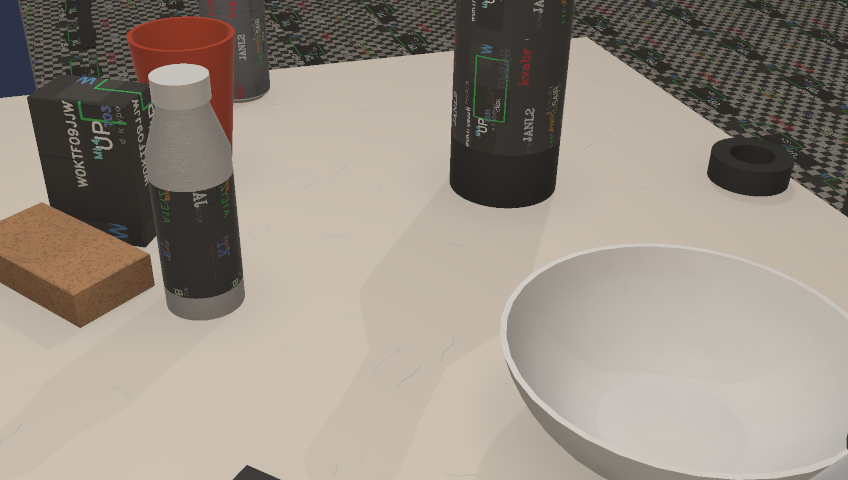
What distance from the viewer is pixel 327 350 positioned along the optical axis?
0.509m

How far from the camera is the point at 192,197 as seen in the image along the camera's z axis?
49.0cm

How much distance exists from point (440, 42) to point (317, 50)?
0.445 metres

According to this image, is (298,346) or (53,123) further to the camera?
(53,123)

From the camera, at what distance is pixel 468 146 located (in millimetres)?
635

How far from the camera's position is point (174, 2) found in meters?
3.753

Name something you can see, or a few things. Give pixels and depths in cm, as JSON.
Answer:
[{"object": "bowl", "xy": [680, 364], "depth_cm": 49.4}]

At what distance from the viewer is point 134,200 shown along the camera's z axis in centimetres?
57.7

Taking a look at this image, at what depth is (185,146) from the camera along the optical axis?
47.9 cm

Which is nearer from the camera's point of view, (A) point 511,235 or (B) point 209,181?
(B) point 209,181

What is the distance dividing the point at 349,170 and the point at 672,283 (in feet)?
0.900

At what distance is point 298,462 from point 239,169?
30.4cm

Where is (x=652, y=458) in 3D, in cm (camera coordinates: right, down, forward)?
(10.6, 10.1, 43.8)

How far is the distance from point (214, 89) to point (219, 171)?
0.509ft

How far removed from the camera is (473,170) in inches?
25.22

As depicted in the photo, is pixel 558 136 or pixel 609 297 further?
pixel 558 136

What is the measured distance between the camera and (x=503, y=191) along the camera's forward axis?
2.100 feet

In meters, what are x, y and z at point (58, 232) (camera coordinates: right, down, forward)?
(-0.218, -0.004, 0.564)
